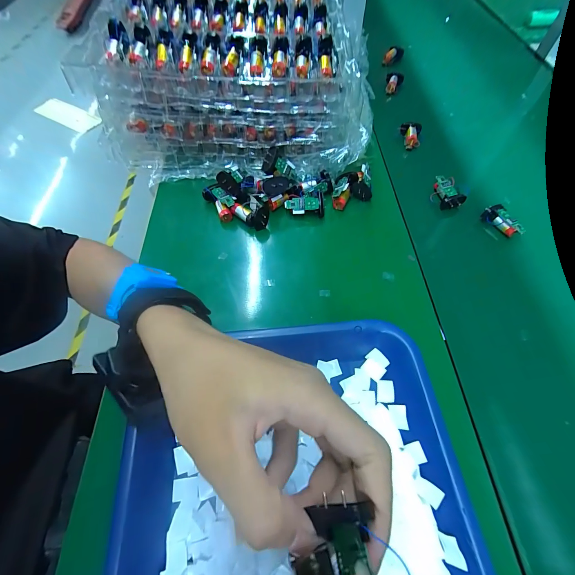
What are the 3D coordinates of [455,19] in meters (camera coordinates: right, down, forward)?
(0.435, -0.694, 0.741)

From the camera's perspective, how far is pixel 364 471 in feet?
0.412

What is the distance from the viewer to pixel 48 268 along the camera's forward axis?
260 millimetres

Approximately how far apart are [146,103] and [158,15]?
0.541 ft

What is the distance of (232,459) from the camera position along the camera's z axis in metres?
0.122

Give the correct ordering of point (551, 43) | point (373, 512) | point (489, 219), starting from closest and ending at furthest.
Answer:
1. point (373, 512)
2. point (489, 219)
3. point (551, 43)

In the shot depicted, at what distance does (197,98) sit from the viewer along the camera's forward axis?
328mm

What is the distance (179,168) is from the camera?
0.416 meters

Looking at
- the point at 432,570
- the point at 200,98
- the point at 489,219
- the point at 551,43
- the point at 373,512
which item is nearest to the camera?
the point at 373,512

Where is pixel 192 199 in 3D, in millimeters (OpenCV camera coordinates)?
(-132, -123, 399)

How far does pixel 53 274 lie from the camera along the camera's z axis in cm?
26.7

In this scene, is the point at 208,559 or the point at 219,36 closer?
the point at 208,559

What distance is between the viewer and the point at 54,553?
0.226m

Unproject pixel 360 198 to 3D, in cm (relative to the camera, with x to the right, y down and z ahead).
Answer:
(10.4, -12.6, 40.6)

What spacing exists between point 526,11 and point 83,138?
2.412m

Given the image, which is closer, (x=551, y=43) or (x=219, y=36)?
(x=219, y=36)

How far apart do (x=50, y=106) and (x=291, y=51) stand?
240.0cm

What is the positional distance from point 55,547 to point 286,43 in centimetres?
54.4

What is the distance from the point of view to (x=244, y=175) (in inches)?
15.39

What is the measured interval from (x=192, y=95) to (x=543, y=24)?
87.9 centimetres

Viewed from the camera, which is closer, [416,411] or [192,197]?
[416,411]

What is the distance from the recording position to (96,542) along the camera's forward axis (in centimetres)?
22.9

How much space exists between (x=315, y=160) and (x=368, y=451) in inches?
14.12
